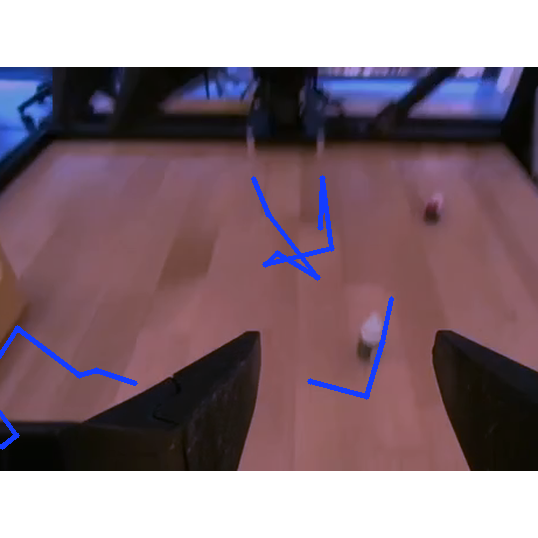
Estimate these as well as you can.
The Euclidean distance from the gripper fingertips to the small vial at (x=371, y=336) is 20 centimetres.
